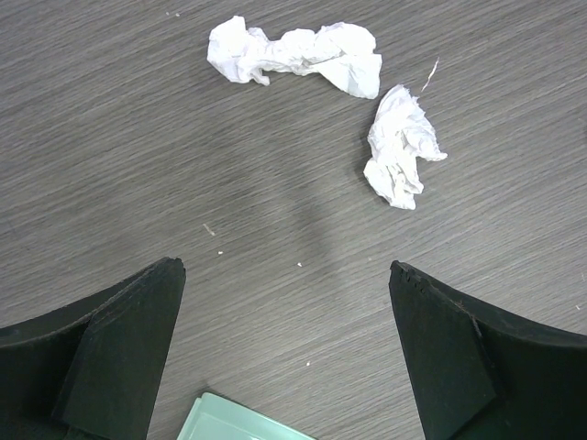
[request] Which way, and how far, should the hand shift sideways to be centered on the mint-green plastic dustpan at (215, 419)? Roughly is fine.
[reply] Close to 5 centimeters to the left.
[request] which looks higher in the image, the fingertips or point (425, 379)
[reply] The fingertips are higher in the image.
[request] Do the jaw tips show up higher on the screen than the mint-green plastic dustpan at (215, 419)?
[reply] Yes.
